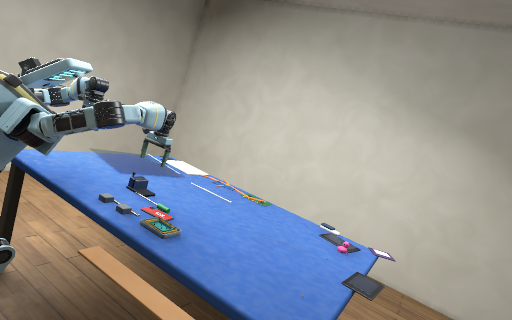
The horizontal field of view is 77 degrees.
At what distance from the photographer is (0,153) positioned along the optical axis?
124.8 centimetres

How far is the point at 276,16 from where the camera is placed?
4232 mm

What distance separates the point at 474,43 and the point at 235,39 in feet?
9.341

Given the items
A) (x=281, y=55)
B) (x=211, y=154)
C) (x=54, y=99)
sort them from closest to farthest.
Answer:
(x=54, y=99)
(x=281, y=55)
(x=211, y=154)

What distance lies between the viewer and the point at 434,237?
327.7 centimetres

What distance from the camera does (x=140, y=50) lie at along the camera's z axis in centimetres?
419.8

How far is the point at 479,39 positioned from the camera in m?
3.137

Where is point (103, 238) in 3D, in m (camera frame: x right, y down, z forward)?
(-1.246, 0.641, 2.637)

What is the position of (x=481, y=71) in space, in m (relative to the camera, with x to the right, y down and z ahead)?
(2.181, -0.856, 3.122)

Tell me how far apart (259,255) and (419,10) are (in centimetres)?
309.7

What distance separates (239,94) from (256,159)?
94.7cm

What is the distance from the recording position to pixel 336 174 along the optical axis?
3.786 m

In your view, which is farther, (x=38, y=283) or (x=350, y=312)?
(x=350, y=312)

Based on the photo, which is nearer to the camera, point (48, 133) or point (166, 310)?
point (166, 310)

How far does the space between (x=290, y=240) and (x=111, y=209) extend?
3.002ft

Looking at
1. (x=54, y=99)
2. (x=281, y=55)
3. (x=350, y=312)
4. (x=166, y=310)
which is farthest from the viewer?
(x=281, y=55)

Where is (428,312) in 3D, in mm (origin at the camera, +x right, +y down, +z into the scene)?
(1683, 1488, 3150)

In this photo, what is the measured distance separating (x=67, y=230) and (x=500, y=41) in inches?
165.63

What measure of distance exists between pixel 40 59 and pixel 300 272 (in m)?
3.390

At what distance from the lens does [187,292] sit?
2275 mm

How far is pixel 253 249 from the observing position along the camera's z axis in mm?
1489

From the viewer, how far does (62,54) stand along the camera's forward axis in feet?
11.275

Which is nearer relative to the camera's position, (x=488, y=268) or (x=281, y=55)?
(x=488, y=268)
